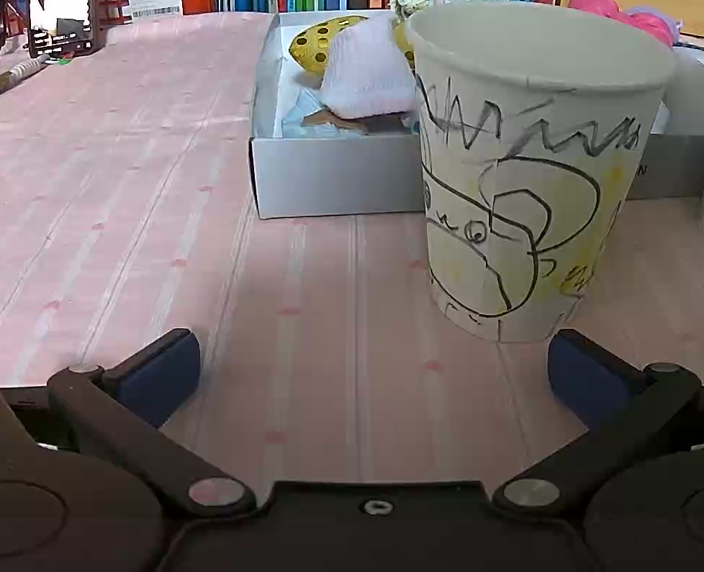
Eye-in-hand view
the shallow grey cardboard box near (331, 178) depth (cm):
20
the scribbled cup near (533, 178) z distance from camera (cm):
12
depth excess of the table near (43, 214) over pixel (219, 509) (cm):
15
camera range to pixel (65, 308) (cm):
17
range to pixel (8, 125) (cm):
29
